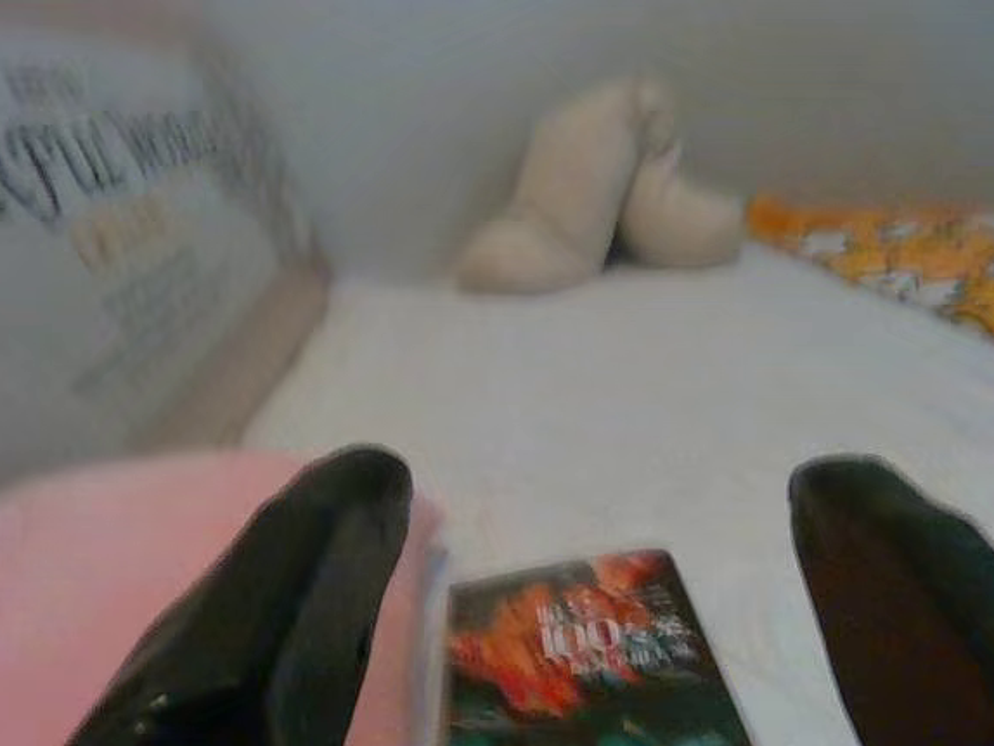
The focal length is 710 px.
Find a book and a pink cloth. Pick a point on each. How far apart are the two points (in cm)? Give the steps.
Book: at (591, 719), depth: about 33.9 cm
Pink cloth: at (90, 553), depth: about 30.3 cm
Difference across the image: about 23.5 cm
Depth difference = 33.9 - 30.3 = 3.6 cm
Distance = sqrt(difference across the image^2 + depth difference^2) = sqrt(23.5^2 + 3.6^2) = 23.8 cm
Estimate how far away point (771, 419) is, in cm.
63.2
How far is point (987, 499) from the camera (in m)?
0.495
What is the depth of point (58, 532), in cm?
31.9
